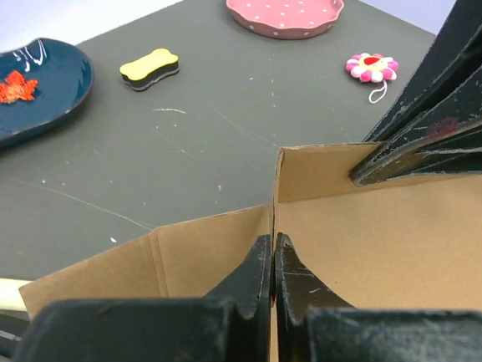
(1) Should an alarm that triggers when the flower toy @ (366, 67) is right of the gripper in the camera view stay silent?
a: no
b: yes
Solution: a
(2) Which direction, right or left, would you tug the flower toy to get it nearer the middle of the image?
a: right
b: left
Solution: b
